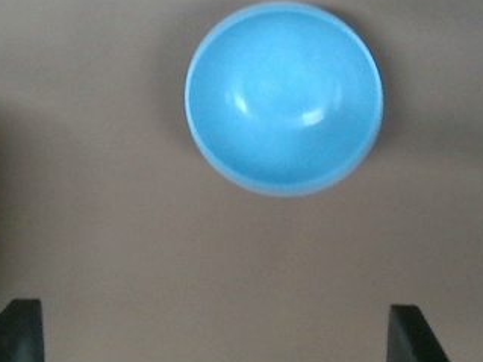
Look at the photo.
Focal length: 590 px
What's the actual width across the blue bowl seen at (283, 88)? Answer: ~14.0 cm
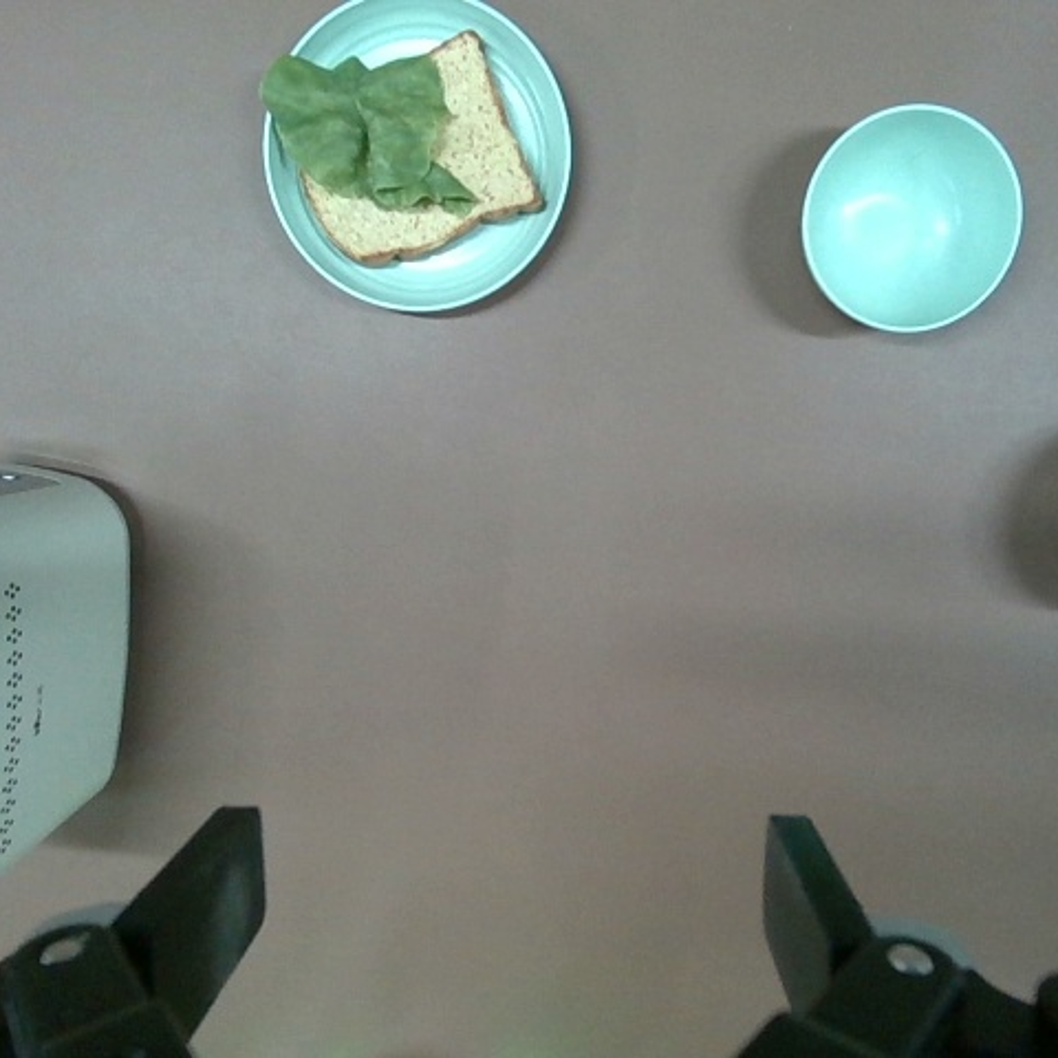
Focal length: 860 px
What's the actual width across the green bowl seen at (911, 210)? Answer: ~13.3 cm
